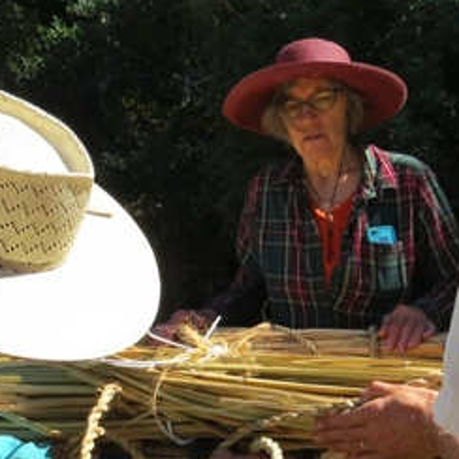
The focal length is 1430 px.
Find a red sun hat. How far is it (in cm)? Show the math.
Position in the image: (309, 66)
Opposite edges: (228, 93), (401, 79)
Size in pixels = sqrt((401 - 228)^2 + (93 - 79)^2) = 174 px
Physical size ≈ 33.3 cm
Depth = focal length * physical size / size in pixels = 1430 * 33.3 / 174 = 273.7 cm
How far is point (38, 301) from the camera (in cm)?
166.8
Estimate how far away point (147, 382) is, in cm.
207.7
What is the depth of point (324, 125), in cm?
274.7
